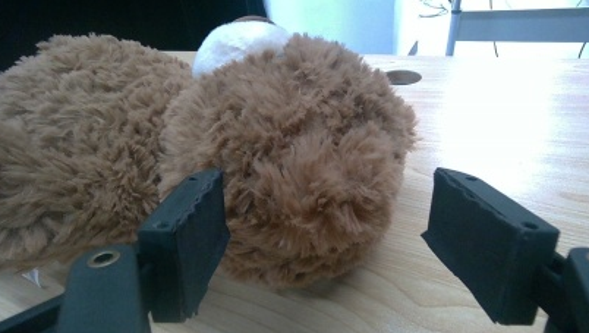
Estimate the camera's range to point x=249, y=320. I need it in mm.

Point x=249, y=320 sits about 158 mm away.

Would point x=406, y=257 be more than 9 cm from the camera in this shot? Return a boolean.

true

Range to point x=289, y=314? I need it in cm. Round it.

I'd estimate 16 cm.

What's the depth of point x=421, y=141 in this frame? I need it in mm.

Depth: 269 mm.

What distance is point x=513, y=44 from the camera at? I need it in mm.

Roughly 1560 mm.

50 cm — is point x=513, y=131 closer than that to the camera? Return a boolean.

true

